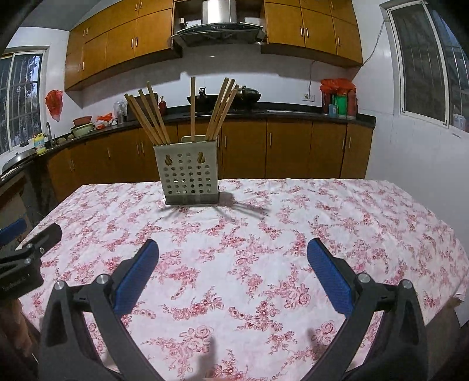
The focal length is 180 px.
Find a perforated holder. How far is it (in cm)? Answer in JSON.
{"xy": [188, 168], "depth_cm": 37.2}
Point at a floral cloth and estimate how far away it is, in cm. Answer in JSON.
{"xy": [233, 302], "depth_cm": 19.7}
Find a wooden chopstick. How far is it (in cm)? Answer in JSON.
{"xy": [219, 98], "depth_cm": 28.8}
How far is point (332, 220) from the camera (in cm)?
34.1
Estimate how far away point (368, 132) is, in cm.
141.5
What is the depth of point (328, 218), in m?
0.349
